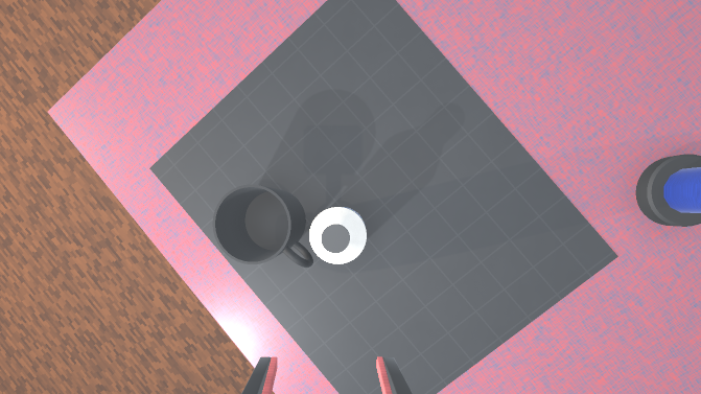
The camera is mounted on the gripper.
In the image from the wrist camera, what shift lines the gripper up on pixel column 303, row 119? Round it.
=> left by 1 in, up by 4 in
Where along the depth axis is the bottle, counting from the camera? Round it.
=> 15 in
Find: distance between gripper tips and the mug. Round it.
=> 16 in
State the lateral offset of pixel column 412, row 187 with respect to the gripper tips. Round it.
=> right by 5 in
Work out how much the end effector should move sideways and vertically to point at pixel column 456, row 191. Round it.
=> right by 7 in, up by 0 in
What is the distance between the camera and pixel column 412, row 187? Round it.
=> 20 in
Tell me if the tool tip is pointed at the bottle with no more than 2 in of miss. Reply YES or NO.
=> YES
